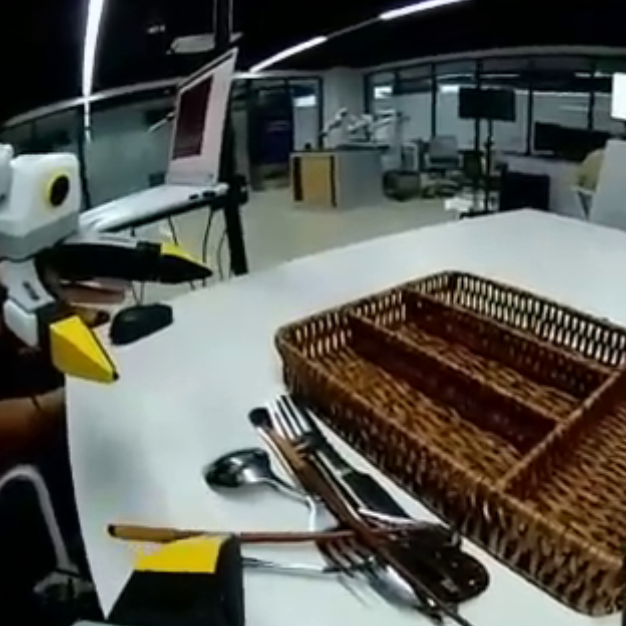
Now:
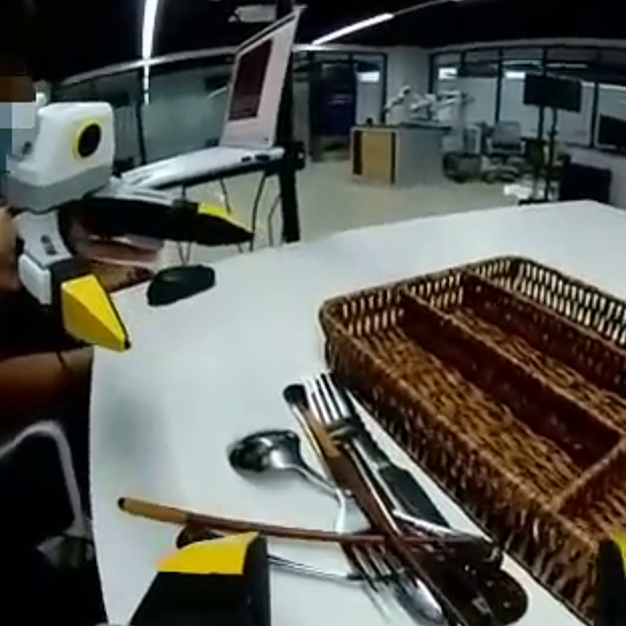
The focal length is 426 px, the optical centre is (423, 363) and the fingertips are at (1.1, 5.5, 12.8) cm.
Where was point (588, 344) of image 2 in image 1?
[525, 345]
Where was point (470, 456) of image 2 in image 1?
[421, 453]
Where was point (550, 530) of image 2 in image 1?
[498, 510]
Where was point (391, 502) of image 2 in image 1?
[356, 502]
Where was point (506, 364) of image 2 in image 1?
[448, 370]
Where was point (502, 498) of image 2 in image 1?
[453, 487]
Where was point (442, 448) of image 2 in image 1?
[396, 449]
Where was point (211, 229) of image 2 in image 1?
[173, 268]
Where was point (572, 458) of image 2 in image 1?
[517, 448]
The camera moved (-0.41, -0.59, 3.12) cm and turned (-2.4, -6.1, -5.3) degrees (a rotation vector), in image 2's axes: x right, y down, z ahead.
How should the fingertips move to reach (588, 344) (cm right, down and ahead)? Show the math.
In image 1: (525, 345)
Lens distortion: too large to triangulate
Estimated depth: about 33.4 cm
Right of the camera: about 13.7 cm
Down from the camera: about -1.6 cm
From the fingertips = (right, down, depth) - fingertips = (13.7, -1.6, 33.4) - (1.1, 5.5, 12.8) = (12.6, -7.1, 20.6) cm
If I closed now, would that point be between the fingertips? no
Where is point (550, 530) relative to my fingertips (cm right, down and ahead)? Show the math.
In image 1: (498, 510)
Lens distortion: too large to triangulate
Estimated depth: about 18.4 cm
Right of the camera: about 6.0 cm
Down from the camera: about 7.9 cm
From the fingertips = (right, down, depth) - fingertips = (6.0, 7.9, 18.4) - (1.1, 5.5, 12.8) = (4.9, 2.4, 5.6) cm
If I closed now, would that point be between the fingertips? no
